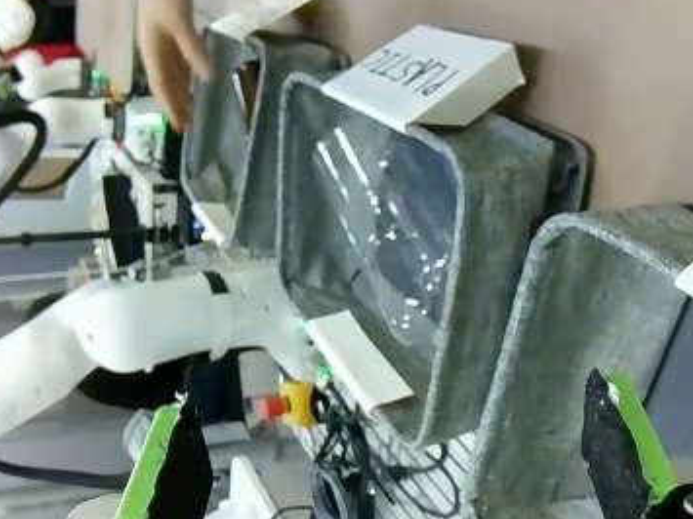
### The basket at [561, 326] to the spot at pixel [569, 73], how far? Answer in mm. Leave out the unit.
170

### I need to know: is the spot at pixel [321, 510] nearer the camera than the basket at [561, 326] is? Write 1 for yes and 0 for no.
0

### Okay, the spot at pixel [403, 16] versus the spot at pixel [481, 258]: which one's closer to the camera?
spot at pixel [481, 258]

